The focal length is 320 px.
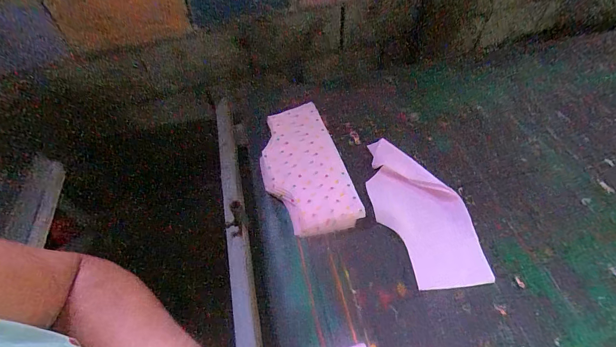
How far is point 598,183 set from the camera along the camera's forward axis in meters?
0.613

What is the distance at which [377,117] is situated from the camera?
73.3 centimetres

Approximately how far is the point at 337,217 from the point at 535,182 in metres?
0.391

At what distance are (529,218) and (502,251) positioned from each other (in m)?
0.094

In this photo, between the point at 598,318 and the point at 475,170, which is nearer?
the point at 598,318

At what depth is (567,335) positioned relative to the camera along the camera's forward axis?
46.1 centimetres

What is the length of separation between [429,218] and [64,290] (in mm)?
514

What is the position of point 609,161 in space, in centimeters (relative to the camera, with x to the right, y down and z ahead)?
(59.8, -2.4, 64.0)

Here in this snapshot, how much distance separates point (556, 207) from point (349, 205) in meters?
0.379

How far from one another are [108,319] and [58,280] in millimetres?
63

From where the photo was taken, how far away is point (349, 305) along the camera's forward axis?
49.6 cm

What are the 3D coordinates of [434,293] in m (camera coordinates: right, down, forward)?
(0.196, 0.185, 0.497)

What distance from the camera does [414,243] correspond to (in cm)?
54.4

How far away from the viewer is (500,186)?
2.030 ft

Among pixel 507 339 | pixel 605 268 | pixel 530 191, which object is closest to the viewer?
pixel 507 339

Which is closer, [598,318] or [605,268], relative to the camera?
[598,318]

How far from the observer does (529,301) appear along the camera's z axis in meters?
0.489

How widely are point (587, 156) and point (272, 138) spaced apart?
630 millimetres

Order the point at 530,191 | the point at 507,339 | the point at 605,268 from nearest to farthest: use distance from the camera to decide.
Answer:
the point at 507,339, the point at 605,268, the point at 530,191

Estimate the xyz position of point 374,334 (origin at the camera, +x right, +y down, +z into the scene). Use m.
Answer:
(0.097, 0.232, 0.466)

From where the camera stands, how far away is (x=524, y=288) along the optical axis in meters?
0.501

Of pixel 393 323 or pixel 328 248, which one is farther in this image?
pixel 328 248

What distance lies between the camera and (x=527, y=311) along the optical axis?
18.93 inches
